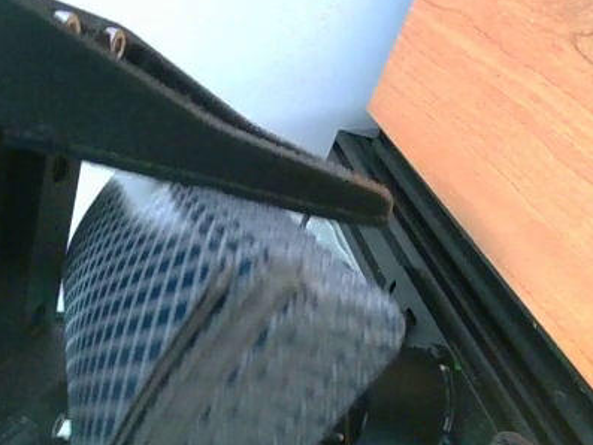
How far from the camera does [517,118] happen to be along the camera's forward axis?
0.338 metres

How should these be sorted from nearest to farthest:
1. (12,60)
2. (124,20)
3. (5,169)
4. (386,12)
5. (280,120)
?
(12,60), (5,169), (124,20), (386,12), (280,120)

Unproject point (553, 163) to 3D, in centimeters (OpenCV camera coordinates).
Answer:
(13.0, -3.0, 30.6)

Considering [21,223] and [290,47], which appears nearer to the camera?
[21,223]

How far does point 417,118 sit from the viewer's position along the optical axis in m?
0.440

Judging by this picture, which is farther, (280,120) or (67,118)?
(280,120)

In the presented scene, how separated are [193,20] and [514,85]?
27.5cm

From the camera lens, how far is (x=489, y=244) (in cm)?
33.9

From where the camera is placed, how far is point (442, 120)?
408 mm

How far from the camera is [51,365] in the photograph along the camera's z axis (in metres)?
0.124

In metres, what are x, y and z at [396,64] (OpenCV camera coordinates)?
(0.080, -0.127, 0.486)

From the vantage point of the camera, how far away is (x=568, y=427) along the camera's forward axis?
285 mm

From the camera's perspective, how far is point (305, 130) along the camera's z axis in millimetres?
571

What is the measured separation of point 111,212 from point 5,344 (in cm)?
4.3

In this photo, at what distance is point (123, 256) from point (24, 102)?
2.7 centimetres

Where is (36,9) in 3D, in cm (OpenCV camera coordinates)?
(-3.8, -3.1, 8.4)

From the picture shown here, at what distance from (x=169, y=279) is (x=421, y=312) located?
1.091 feet

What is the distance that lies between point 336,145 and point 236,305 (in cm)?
53.4

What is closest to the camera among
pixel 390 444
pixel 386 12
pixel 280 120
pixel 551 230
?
pixel 551 230

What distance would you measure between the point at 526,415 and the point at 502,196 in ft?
0.390

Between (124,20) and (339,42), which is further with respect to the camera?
(339,42)

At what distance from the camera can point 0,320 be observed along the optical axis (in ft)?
0.386

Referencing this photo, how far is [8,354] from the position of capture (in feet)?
0.394
